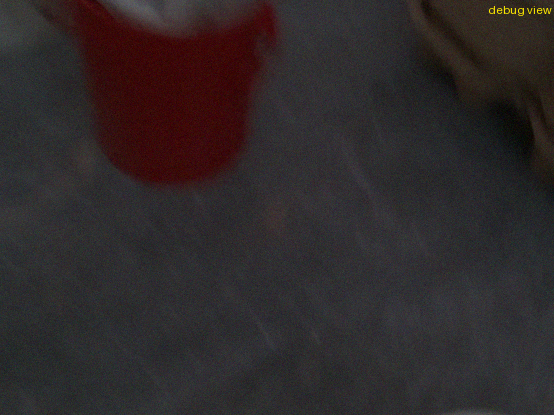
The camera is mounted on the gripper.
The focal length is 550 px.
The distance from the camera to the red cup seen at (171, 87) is twenty-five centimetres.
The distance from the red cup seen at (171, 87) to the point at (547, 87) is twenty-one centimetres.
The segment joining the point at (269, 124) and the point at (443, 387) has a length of nineteen centimetres.
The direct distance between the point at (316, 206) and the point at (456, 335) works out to eleven centimetres.
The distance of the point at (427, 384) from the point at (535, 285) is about ten centimetres.
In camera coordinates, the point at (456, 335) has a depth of twenty-nine centimetres.
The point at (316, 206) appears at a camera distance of thirty-two centimetres.
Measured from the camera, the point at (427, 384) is twenty-eight centimetres away.
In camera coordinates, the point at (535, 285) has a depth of thirty-two centimetres.
